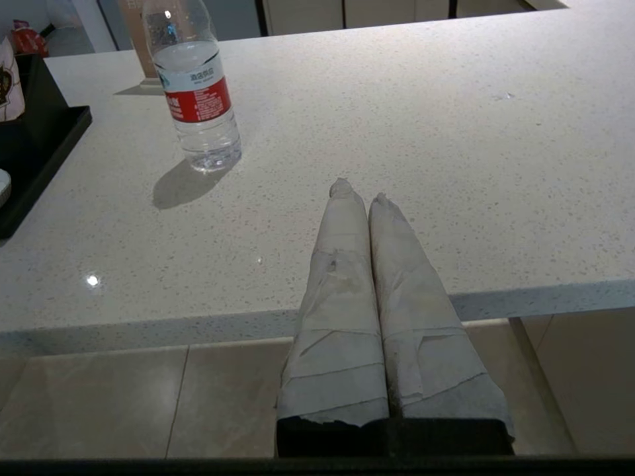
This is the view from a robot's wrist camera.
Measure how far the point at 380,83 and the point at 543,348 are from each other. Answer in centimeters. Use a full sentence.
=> The estimated distance from the point at 543,348 to the point at 380,83 is 86.0 cm.
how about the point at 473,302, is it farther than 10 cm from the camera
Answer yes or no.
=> Yes
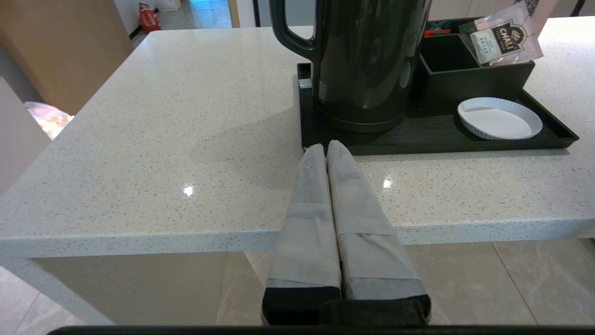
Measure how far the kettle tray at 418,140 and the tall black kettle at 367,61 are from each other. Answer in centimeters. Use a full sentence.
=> The estimated distance from the tall black kettle at 367,61 to the kettle tray at 418,140 is 13.7 cm.
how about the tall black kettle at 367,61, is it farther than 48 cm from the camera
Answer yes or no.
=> No
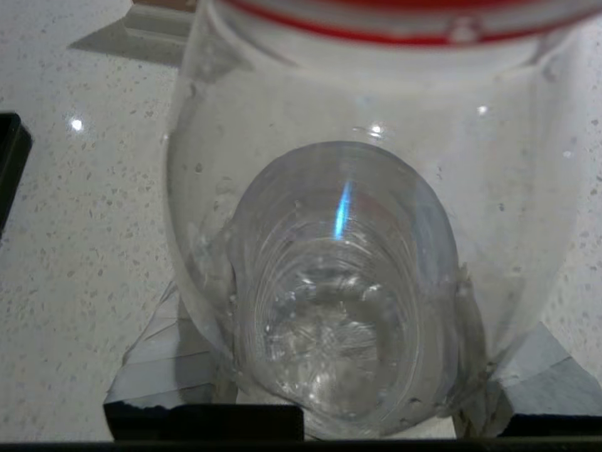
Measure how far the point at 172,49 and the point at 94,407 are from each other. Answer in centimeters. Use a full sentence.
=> The estimated distance from the point at 94,407 to the point at 172,49 is 20.4 cm.
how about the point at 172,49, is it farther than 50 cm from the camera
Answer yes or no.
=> No
